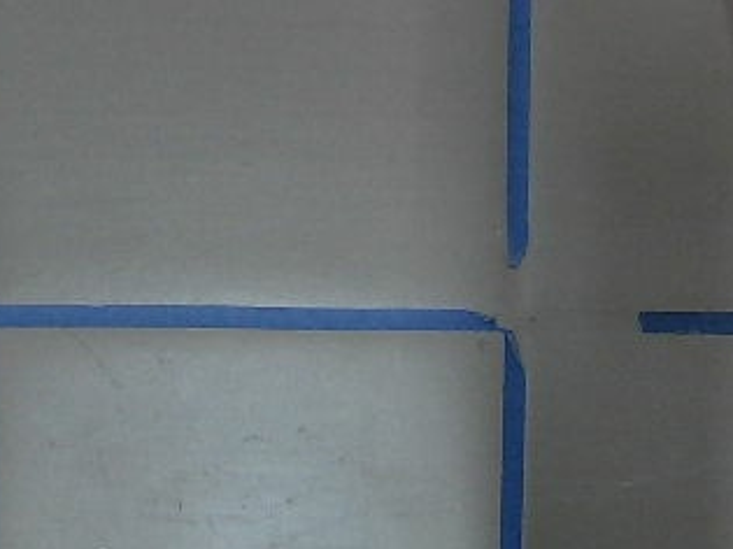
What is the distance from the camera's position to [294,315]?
1.614ft

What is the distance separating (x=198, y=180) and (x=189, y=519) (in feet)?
0.506

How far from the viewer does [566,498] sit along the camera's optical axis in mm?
483

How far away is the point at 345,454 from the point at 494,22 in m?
0.206

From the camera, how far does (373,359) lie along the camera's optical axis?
490 millimetres

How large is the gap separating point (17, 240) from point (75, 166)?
43mm

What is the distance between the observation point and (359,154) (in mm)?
486

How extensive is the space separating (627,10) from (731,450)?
204 mm

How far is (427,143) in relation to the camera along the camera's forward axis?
48.3 centimetres

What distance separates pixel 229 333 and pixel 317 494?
83mm

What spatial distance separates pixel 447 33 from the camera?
48.0cm

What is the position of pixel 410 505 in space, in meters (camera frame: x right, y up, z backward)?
(0.020, -0.106, -0.491)

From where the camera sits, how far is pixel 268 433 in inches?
19.51

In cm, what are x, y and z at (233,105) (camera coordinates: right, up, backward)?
(-5.8, 7.5, -49.1)

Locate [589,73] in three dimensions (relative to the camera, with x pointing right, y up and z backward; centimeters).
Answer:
(10.0, 9.0, -47.4)

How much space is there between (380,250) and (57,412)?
0.537 ft

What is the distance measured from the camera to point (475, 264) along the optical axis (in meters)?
0.483

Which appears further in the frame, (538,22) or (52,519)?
(52,519)

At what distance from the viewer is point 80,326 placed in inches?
19.77
